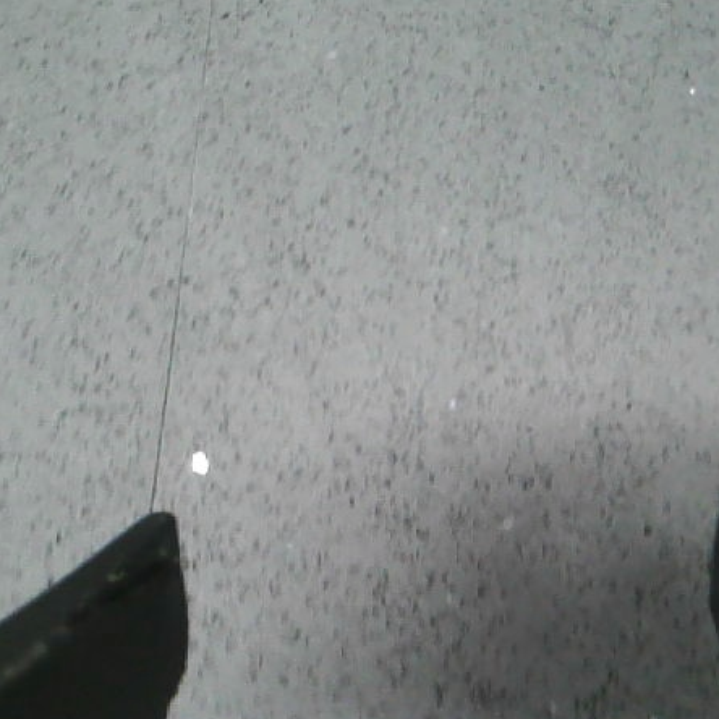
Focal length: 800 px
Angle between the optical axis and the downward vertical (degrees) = 23
